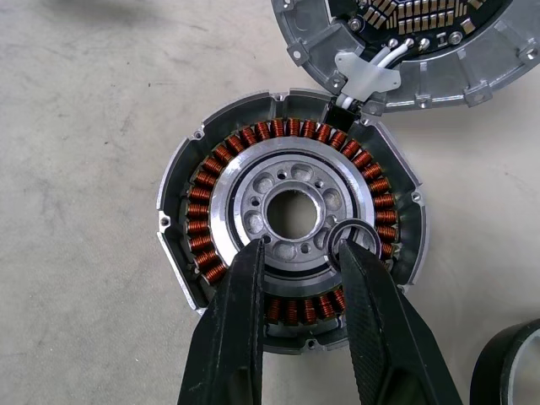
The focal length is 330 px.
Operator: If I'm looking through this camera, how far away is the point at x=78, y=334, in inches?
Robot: 4.7 inches
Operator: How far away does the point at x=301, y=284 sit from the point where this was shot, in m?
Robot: 0.112 meters
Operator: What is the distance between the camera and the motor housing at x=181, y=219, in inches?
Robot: 4.6 inches
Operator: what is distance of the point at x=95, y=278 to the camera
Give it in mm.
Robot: 125 millimeters
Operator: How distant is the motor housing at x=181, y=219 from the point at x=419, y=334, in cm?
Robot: 8.3 centimeters
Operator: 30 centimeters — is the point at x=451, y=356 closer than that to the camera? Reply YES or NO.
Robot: YES
